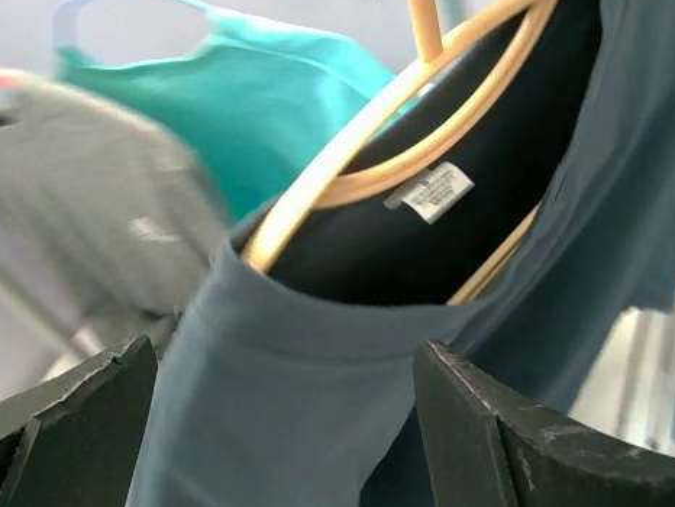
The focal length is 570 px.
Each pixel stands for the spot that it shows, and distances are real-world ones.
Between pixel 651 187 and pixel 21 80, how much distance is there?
1.367 ft

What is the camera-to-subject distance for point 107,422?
11.4 centimetres

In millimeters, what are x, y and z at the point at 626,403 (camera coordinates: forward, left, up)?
(530, -266, -138)

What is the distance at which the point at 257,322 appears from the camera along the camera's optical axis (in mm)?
177

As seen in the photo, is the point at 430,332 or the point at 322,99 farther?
the point at 322,99

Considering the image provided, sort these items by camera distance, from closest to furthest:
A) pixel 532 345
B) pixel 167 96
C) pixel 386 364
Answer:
pixel 386 364
pixel 532 345
pixel 167 96

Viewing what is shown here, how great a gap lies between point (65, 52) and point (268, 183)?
0.22m

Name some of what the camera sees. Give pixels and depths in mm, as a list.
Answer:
- bright teal-green garment (270,94): 464 mm
- white neck label (436,191): 217 mm

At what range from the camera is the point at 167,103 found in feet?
1.65

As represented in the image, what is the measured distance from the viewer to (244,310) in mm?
174

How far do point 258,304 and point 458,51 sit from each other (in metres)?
0.11

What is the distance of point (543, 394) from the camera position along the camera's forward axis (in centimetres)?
33.0

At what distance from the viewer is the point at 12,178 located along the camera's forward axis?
1.824 ft

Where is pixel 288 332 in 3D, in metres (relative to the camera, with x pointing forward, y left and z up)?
(0.181, 0.016, -0.025)

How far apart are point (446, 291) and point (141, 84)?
0.38m

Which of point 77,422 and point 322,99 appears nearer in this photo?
point 77,422

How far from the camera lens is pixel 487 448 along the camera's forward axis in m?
0.09

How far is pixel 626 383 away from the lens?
1.777 feet
